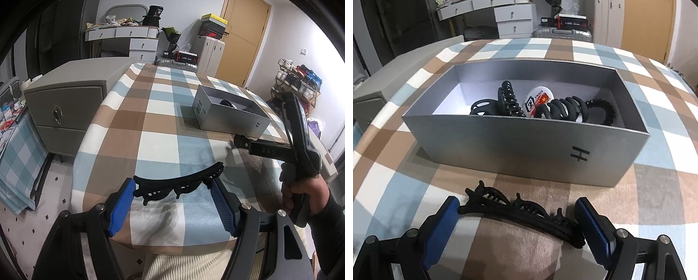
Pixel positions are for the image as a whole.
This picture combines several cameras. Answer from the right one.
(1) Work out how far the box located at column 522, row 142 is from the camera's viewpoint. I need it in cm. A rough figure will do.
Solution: Somewhere near 10 centimeters.
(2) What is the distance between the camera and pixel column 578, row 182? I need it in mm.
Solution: I'd estimate 126 millimeters.
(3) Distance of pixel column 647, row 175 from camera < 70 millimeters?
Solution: No
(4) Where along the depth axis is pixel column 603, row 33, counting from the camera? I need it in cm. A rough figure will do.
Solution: It's about 112 centimeters away.
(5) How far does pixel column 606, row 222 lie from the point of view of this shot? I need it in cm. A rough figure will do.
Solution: The depth is 8 centimeters.
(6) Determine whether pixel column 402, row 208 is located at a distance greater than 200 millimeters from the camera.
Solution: No
